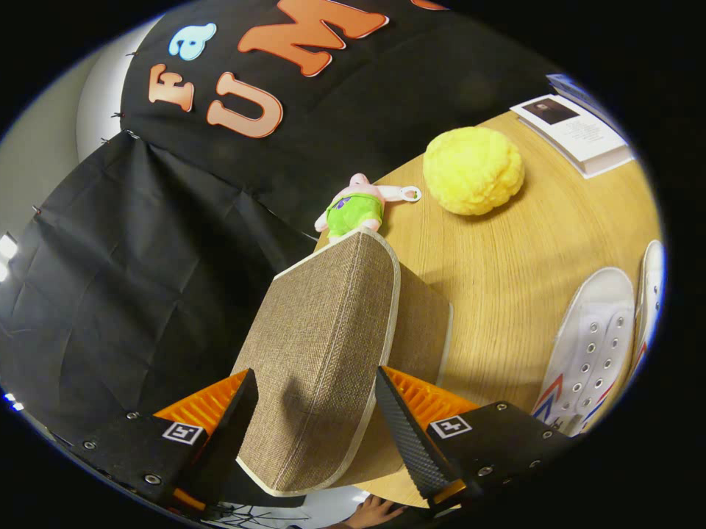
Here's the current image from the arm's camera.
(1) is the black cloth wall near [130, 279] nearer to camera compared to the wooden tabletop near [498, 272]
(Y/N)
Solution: N
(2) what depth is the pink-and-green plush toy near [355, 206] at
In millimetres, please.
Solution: Around 497 millimetres
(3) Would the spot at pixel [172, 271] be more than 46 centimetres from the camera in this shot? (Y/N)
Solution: Y
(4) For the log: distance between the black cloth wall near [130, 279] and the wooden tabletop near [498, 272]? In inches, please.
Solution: Around 43.4 inches
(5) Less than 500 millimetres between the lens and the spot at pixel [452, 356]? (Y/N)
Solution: Y
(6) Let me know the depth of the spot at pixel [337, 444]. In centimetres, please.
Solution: Around 11.0 centimetres
